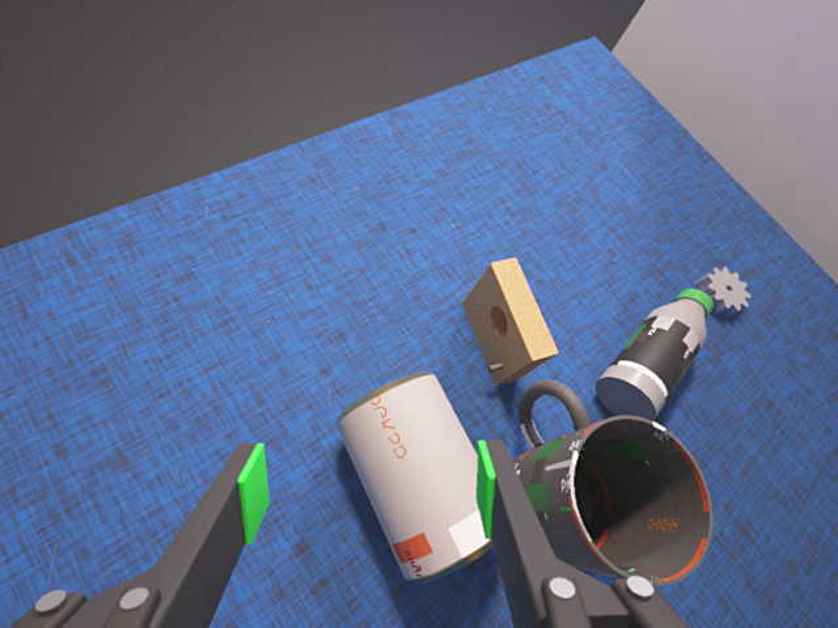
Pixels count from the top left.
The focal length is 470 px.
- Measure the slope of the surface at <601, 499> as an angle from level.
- 87°
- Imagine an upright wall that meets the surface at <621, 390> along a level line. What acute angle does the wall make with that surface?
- 0°
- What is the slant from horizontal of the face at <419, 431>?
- 1°
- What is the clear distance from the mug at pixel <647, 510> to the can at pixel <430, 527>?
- 0.009 m
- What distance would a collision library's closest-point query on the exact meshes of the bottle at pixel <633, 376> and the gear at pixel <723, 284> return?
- 0.030 m
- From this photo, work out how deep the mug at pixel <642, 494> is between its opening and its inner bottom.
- 0.109 m
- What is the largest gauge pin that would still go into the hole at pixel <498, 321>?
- 0.025 m
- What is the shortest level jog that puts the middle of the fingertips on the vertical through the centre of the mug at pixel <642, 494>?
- 0.157 m
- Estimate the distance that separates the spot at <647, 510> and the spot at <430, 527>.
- 0.146 m
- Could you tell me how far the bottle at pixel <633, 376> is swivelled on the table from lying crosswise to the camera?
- 46°
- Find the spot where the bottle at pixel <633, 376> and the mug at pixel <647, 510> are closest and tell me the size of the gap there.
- 0.059 m
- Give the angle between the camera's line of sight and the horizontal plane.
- 63°
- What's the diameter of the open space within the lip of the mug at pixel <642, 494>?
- 0.081 m
